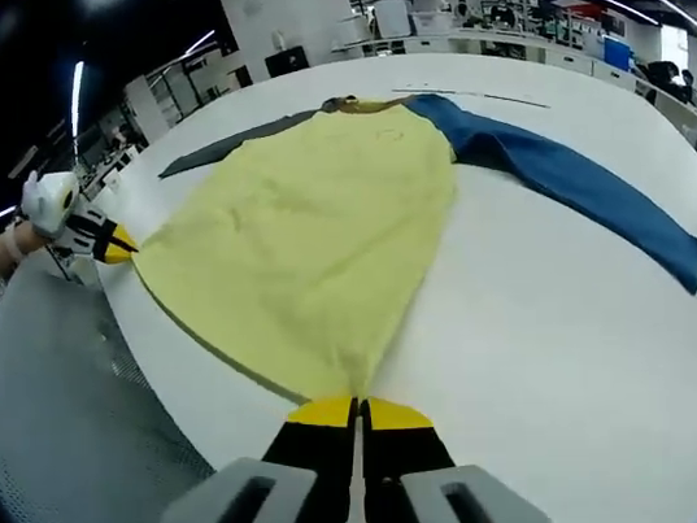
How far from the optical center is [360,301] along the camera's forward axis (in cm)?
15.6

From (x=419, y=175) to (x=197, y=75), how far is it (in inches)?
244.80

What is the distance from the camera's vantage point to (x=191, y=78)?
400.9 centimetres

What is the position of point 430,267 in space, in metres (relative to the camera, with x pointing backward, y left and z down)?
(-0.165, -0.051, 0.004)

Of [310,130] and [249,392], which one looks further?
[310,130]

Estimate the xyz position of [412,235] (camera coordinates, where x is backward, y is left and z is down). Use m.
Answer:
(-0.184, -0.043, -0.018)

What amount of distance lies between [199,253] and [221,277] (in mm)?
57

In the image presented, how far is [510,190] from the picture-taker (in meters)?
0.19

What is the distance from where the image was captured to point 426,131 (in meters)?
0.28

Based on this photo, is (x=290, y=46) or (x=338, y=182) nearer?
(x=338, y=182)

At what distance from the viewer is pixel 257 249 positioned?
0.21 m

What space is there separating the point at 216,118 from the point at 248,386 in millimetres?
964

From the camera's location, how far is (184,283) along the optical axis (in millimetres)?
216

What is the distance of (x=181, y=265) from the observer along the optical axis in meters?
0.24

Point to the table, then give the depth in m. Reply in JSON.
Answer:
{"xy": [548, 326], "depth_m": 0.118}

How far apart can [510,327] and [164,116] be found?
6.42 metres

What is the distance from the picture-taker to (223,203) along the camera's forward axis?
0.29 meters

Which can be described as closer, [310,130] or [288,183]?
[288,183]
